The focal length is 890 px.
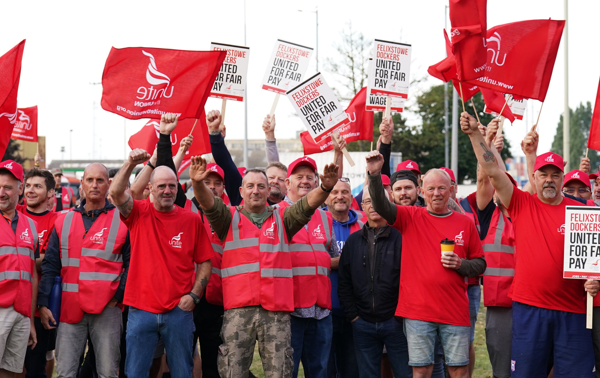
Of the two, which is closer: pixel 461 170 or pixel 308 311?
pixel 308 311

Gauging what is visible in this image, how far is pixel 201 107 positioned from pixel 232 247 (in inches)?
78.4

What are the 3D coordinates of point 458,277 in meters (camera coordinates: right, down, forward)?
(1.43, 0.80, 8.13)

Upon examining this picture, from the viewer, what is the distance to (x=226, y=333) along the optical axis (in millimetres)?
8003

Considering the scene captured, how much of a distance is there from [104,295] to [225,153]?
1966 mm

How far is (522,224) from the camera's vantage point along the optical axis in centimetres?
795

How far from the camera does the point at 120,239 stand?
26.7 ft

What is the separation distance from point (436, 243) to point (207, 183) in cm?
255

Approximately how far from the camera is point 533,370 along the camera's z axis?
25.5 feet

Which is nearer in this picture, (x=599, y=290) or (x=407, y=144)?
(x=599, y=290)

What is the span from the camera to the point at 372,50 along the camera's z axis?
11.9m

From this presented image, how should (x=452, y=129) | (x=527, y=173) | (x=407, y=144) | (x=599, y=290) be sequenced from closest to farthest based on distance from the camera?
(x=599, y=290) → (x=527, y=173) → (x=452, y=129) → (x=407, y=144)

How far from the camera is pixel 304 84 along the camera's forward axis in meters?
11.8

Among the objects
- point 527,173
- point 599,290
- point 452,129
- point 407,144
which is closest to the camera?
point 599,290

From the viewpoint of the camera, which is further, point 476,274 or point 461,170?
point 461,170

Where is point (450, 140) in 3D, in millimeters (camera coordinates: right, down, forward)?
(8565, -2747, 51011)

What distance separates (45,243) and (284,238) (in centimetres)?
245

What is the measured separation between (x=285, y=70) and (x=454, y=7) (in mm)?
3876

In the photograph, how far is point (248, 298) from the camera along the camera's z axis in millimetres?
7918

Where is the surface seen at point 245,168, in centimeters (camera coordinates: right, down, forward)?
(-60, -22, 973)

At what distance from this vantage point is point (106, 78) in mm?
9210

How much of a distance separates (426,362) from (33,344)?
11.8 feet

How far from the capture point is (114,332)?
26.5 feet
